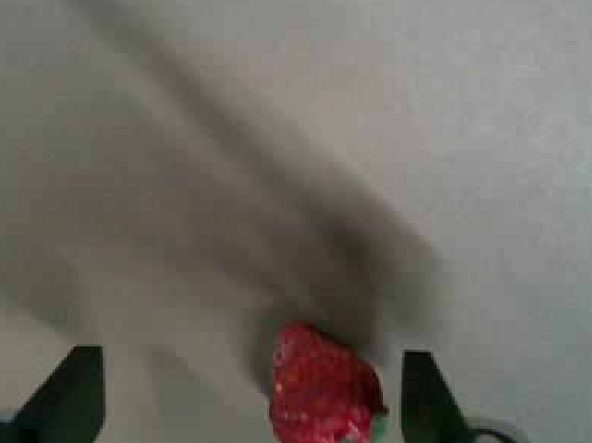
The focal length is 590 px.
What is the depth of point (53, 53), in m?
0.149
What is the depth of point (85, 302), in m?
0.165
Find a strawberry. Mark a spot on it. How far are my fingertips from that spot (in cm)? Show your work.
Where the fingertips would meet: pixel (253, 391), depth ~ 16.4 cm
Strawberry: pixel (327, 413), depth ~ 13.9 cm
Ahead = object depth - fingertip depth = 13.9 - 16.4 = -2.5 cm
Right of the fingertips ~ 1.9 cm
Down from the fingertips ~ -0.4 cm
Distance = sqrt(ahead**2 + right**2 + down**2) = sqrt((-2.5)**2 + 1.9**2 + (-0.4)**2) = 3.2 cm
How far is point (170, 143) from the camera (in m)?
0.152
